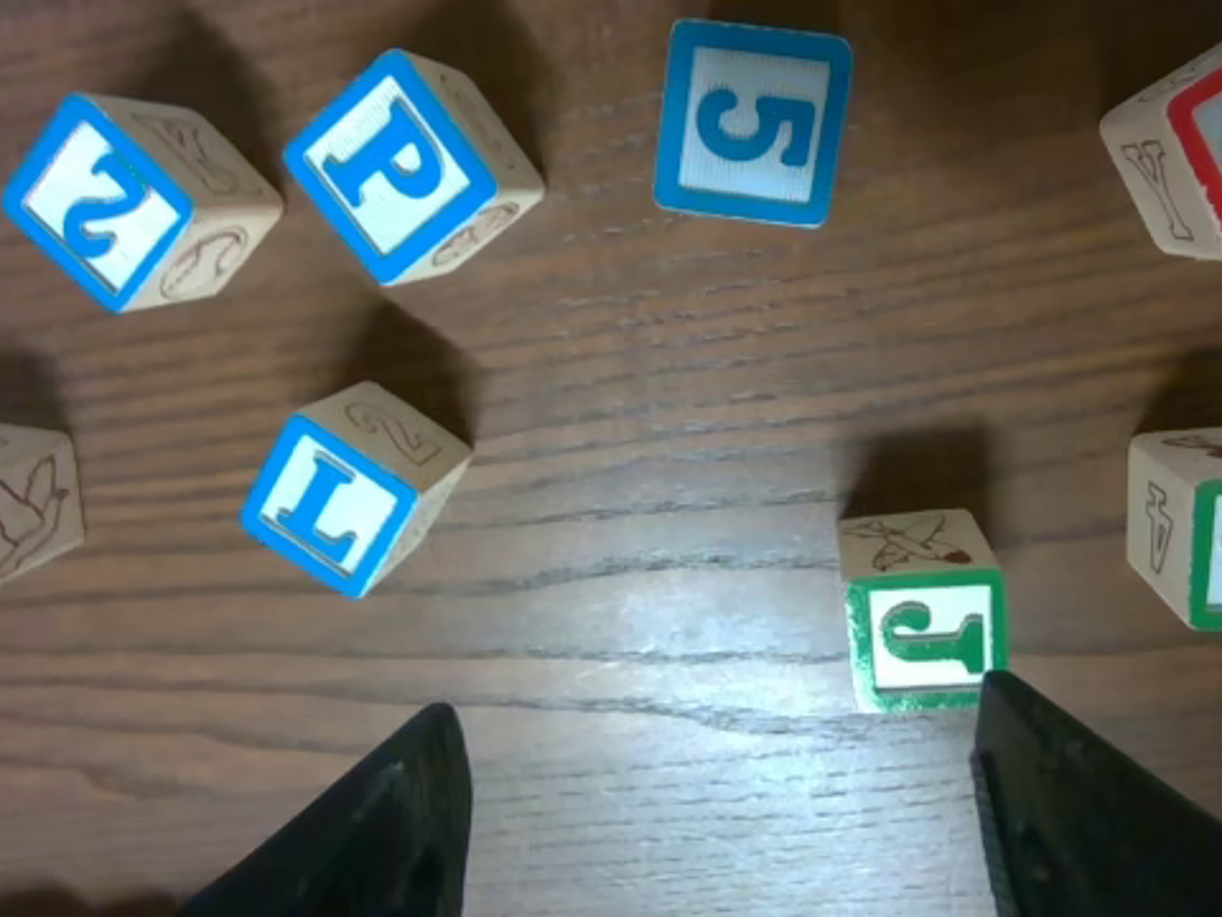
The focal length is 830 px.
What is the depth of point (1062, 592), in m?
0.186
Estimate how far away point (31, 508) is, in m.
0.192
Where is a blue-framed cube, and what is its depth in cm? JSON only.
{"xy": [98, 205], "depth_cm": 15.2}
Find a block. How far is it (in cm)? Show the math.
Location: (759, 80)
Opposite edges: (663, 113), (841, 133)
Span in the image = sqrt((841 - 663)^2 + (133 - 113)^2) = 179 px
True span: about 2.9 cm
Depth = focal length * true span / span in the image = 830 * 2.9 / 179 = 13.4 cm
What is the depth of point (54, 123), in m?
0.149
